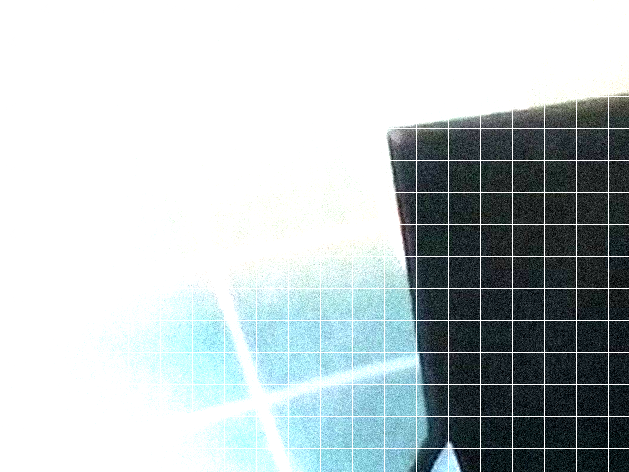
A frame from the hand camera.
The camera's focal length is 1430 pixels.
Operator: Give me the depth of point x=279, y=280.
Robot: It's about 0.374 meters away.
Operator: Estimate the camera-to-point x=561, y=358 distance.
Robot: About 0.310 meters.
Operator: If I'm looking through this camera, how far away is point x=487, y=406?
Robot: It's roughly 0.309 meters from the lens.
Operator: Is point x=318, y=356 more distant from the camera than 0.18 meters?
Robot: yes
